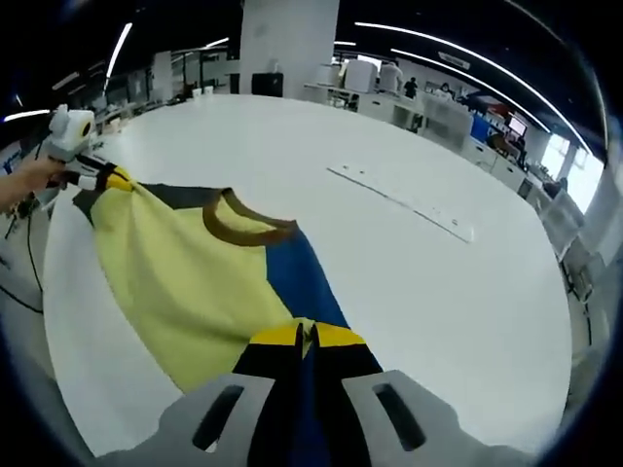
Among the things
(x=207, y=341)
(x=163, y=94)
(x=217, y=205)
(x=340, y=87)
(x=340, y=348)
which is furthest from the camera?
(x=163, y=94)

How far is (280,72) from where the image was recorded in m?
2.017

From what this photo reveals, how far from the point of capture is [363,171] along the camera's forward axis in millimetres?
378

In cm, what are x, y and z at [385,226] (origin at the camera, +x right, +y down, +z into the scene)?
(10.6, -1.1, 27.0)

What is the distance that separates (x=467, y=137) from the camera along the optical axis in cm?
111.3

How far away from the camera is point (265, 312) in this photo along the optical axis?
152 mm

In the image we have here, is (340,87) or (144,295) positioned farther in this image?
(340,87)

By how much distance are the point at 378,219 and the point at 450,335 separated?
18.2 cm

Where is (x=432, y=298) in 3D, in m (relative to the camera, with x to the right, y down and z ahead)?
(0.139, 0.072, 0.192)

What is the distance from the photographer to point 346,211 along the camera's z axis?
0.283 metres

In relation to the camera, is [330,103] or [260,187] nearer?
[260,187]

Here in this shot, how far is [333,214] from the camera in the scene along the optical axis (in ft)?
0.908

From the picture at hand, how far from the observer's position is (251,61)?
2105 millimetres

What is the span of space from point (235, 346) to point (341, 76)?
2.647m

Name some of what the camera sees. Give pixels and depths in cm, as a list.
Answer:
- counter (409, 263): 22.6 cm

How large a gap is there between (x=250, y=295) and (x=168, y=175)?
320 millimetres

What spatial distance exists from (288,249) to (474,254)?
0.931ft

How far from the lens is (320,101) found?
260.7 cm
